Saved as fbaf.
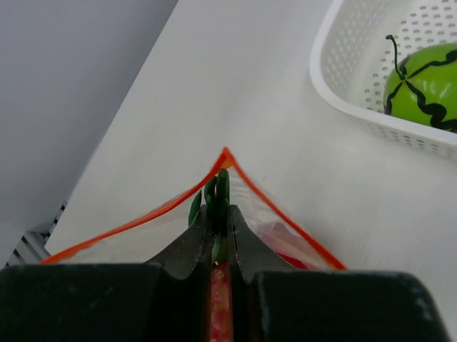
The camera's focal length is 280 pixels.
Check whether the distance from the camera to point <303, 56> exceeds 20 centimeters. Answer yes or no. Yes
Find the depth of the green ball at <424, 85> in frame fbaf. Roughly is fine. 22 centimeters
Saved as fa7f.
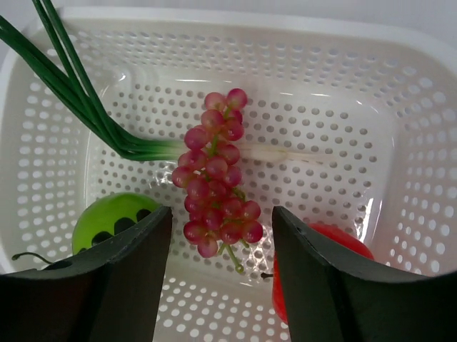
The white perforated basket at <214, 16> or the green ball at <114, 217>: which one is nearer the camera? The white perforated basket
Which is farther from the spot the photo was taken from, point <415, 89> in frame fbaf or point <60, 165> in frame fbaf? Point <60, 165> in frame fbaf
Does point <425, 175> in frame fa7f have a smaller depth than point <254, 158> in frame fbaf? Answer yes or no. Yes
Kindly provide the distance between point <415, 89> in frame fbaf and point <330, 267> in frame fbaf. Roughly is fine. 18 centimeters
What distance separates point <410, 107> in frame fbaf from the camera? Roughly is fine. 23 centimeters
